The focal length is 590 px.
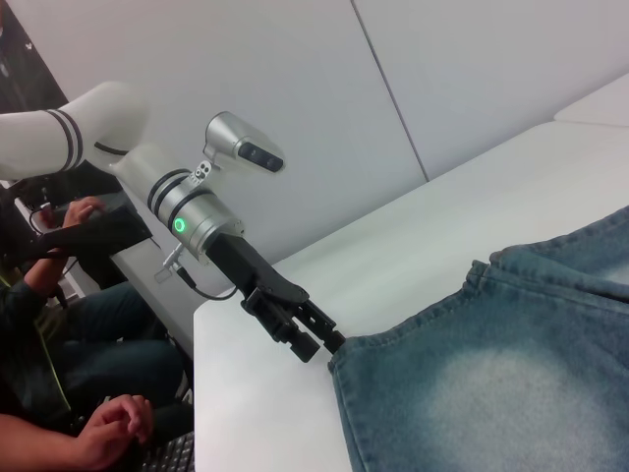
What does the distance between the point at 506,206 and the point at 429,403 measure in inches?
12.73

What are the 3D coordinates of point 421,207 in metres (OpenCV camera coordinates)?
(0.136, -0.040, 0.806)

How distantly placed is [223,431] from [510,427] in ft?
0.87

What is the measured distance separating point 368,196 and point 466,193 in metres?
0.17

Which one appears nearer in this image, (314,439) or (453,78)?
(314,439)

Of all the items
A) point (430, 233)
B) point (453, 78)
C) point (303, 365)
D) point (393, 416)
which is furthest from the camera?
point (453, 78)

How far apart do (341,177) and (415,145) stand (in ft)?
0.40

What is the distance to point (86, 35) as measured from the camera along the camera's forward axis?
0.74 meters

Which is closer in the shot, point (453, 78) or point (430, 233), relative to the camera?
point (430, 233)

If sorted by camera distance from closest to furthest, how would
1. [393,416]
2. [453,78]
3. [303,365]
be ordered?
[393,416], [303,365], [453,78]

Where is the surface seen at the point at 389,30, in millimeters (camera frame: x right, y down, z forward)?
(95, -285, 826)

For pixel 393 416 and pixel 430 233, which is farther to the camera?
pixel 430 233

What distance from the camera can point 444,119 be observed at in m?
0.88

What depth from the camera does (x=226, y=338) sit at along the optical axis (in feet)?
2.34

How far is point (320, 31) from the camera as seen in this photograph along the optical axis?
0.81 m

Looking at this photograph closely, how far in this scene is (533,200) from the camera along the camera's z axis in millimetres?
663

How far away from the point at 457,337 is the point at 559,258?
11.9 centimetres

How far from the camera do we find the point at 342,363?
52.0cm

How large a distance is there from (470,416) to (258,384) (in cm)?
24.0

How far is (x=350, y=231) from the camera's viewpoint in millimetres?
856

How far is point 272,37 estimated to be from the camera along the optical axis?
0.79m

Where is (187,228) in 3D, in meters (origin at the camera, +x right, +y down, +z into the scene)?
(-0.123, -0.008, 0.550)

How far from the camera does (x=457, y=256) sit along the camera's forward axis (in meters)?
0.63
